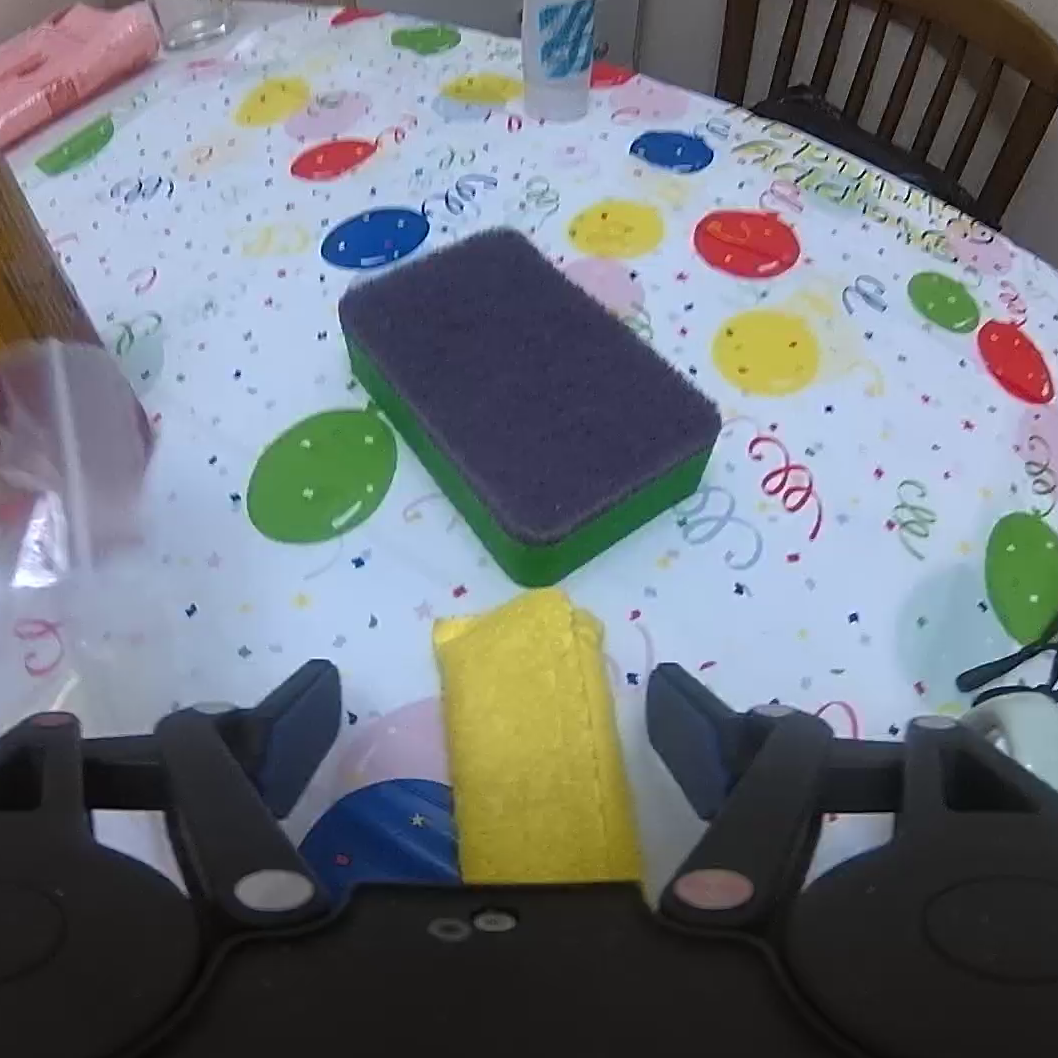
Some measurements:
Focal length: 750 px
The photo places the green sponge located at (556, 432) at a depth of 19.3 cm.
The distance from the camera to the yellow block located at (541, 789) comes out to 15.3 cm.
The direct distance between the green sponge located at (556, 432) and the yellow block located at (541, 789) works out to 9.0 cm.
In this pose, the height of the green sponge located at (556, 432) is 2.8 cm.
